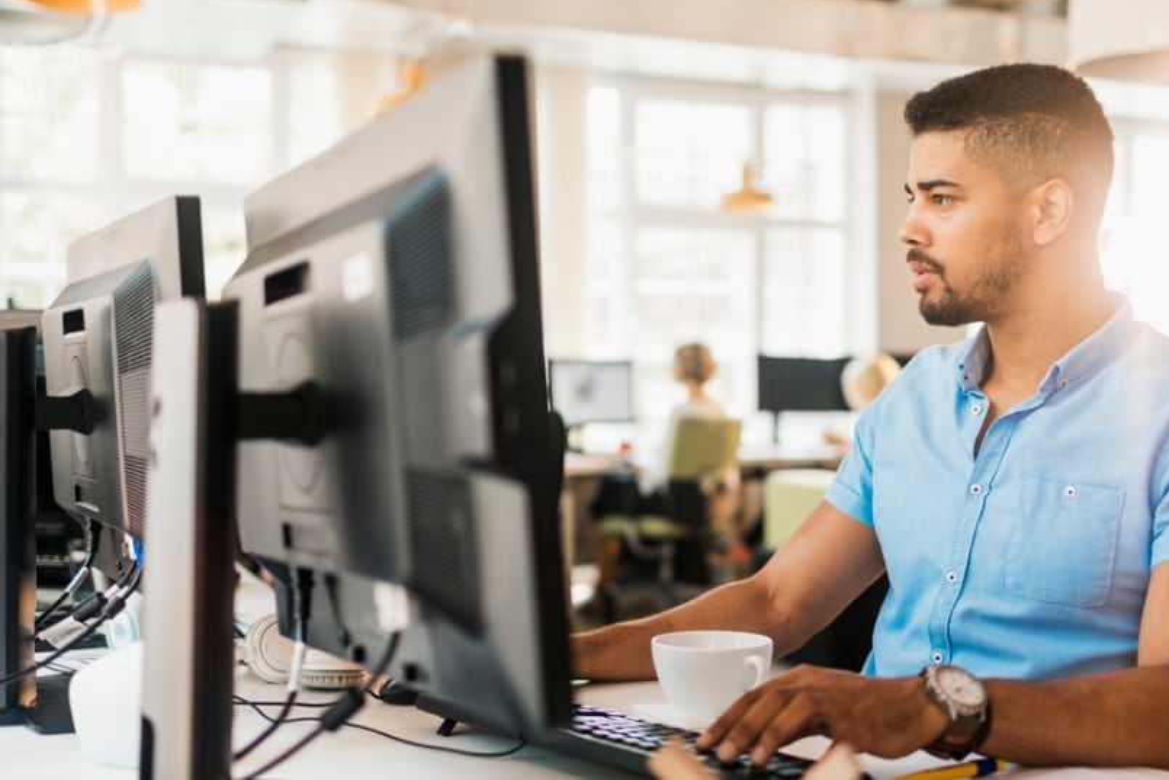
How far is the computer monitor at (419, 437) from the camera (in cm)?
79.1
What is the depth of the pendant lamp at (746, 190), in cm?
721.9
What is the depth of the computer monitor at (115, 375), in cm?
136.9
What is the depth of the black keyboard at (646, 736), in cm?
107.9
